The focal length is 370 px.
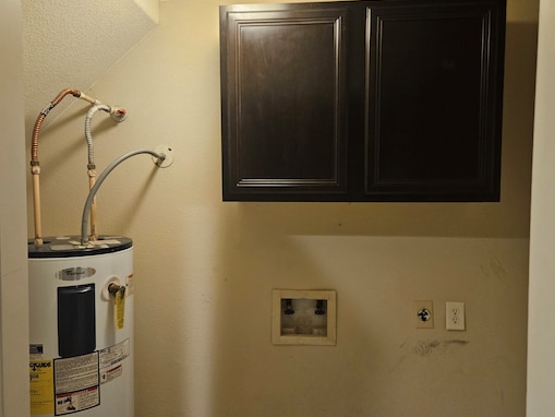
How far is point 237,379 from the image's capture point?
1.56 m

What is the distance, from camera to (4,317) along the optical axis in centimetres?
69

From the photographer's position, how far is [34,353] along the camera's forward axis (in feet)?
3.45

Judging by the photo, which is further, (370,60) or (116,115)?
(116,115)

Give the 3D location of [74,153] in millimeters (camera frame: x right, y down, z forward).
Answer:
(-848, -231, 1554)

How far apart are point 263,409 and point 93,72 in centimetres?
153

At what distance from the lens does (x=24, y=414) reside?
0.76 m

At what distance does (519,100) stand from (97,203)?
5.65ft

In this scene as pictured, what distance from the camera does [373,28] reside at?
45.3 inches

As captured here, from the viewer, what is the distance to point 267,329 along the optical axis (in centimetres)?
155

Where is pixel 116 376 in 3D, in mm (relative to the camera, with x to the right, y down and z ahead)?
(-504, 522, 1166)

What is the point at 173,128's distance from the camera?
59.9 inches

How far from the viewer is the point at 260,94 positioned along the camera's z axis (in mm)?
1210

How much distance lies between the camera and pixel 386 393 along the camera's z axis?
4.96ft

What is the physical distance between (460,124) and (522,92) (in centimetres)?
45

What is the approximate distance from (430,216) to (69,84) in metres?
1.49

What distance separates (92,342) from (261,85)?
94 centimetres

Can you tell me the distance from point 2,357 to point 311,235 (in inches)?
41.4

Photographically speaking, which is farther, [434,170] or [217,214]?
[217,214]

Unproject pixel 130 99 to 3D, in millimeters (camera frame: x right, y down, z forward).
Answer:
(-604, -446, 1522)

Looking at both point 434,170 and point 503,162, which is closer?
point 434,170
